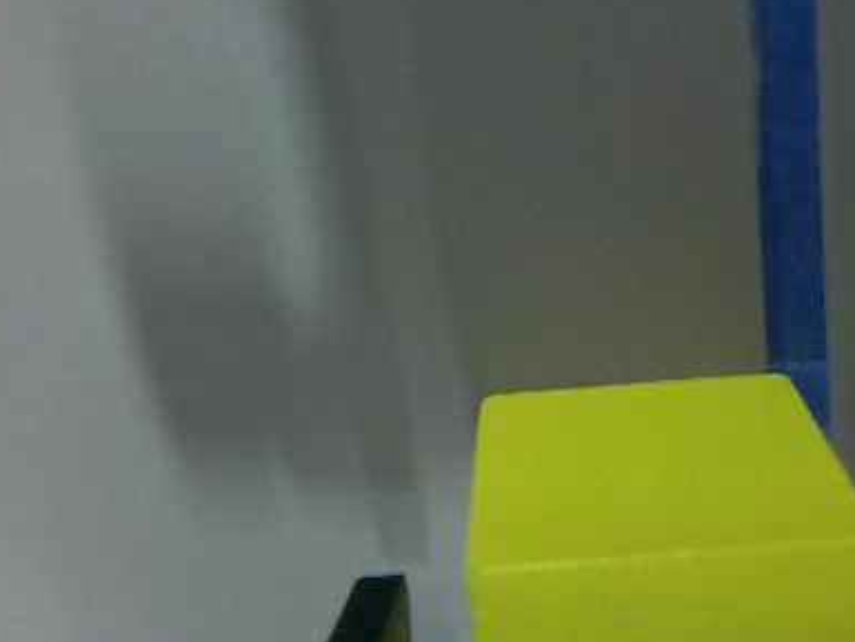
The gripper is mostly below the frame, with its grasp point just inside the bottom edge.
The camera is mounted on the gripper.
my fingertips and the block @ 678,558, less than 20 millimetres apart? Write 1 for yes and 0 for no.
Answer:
0
